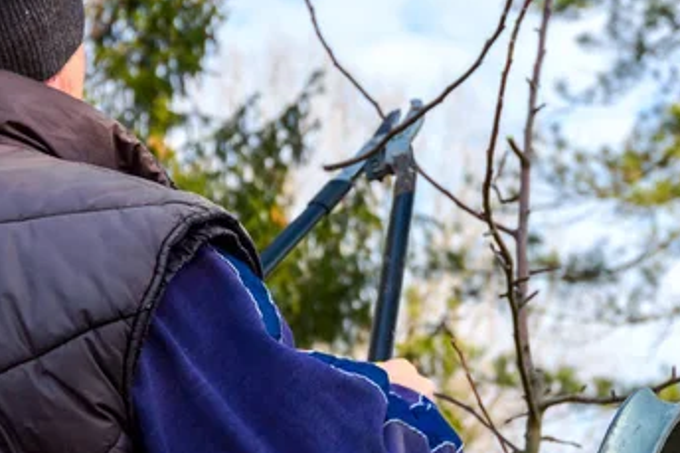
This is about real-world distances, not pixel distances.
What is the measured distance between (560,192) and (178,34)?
155 inches

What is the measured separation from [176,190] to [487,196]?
64 centimetres

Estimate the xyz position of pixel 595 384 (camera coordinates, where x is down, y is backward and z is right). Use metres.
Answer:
(1.06, -8.85, 1.72)

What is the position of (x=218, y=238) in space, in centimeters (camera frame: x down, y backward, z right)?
(1, -126, -11)

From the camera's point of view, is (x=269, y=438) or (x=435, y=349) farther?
(x=435, y=349)

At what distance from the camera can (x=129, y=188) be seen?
4.09 feet

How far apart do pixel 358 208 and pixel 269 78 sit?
7.30 meters

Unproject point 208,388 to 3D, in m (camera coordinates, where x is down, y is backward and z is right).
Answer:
(0.14, -1.19, -0.12)

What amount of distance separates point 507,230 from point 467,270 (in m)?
8.48

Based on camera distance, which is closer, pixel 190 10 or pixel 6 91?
pixel 6 91

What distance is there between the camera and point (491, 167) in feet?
6.01

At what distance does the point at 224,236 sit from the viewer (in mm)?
1269

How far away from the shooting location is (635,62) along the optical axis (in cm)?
1093

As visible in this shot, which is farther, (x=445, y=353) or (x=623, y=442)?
(x=445, y=353)

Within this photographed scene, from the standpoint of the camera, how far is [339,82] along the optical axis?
52.3ft

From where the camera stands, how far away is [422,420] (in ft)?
4.17

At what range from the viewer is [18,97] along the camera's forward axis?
1370 millimetres

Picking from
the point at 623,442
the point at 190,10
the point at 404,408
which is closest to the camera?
the point at 623,442

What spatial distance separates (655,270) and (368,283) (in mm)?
2754

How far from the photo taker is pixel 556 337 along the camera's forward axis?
497 inches

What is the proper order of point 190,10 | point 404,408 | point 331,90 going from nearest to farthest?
point 404,408
point 190,10
point 331,90

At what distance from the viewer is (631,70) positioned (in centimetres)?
1094

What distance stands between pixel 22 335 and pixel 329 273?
7.35 m
